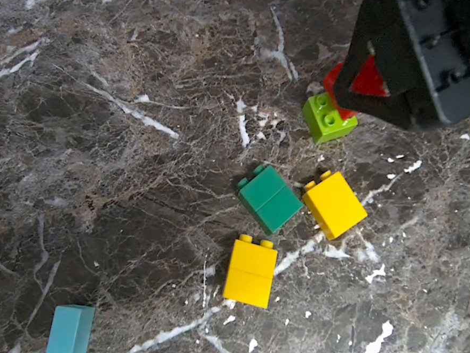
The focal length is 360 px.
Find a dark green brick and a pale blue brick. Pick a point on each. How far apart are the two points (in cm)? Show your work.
Dark green brick: pixel (269, 199), depth ~ 26.6 cm
Pale blue brick: pixel (66, 345), depth ~ 21.4 cm
Difference in the image plane ~ 14.9 cm
Depth difference = 26.6 - 21.4 = 5.2 cm
Total distance = sqrt(difference in the image plane**2 + depth difference**2) = sqrt(14.9**2 + 5.2**2) = 15.8 cm
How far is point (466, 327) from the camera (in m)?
0.273
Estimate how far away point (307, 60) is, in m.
0.317
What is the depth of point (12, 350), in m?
0.239
